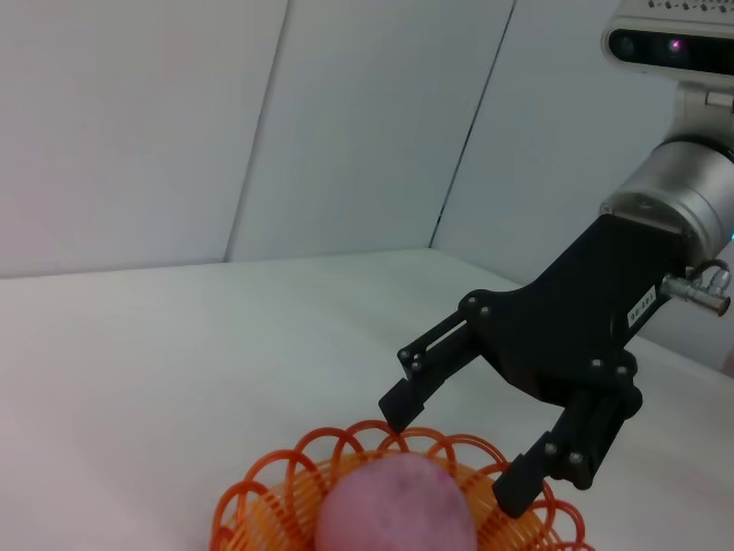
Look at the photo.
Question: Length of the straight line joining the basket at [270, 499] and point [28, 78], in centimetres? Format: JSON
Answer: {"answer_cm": 29.4}

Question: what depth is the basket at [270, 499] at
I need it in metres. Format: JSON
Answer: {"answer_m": 0.275}

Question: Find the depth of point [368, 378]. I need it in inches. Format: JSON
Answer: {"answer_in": 18.6}

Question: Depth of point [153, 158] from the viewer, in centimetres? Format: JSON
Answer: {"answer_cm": 50.5}

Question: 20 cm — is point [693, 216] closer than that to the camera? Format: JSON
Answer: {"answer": false}

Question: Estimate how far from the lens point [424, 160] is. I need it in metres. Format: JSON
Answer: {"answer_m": 0.791}

